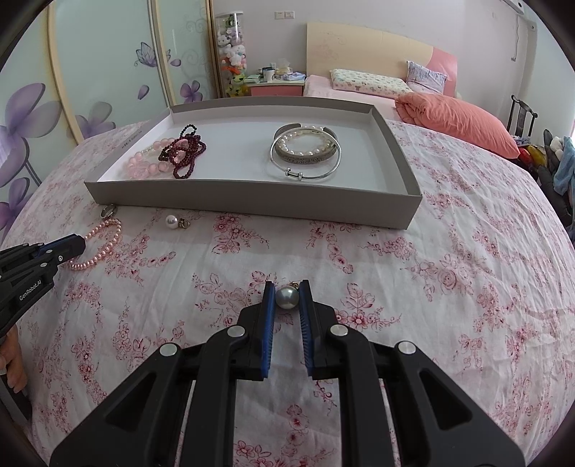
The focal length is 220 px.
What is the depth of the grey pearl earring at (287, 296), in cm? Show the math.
True size ≈ 1.4 cm
Opposite edges: (287, 284), (287, 309)
Size in pixels = 309 - 284 = 25 px
Depth = focal length · true size / size in pixels = 220 · 1.4 / 25 = 12.3 cm
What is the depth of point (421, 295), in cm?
12.4
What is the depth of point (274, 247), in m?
0.152
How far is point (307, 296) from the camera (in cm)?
9.9
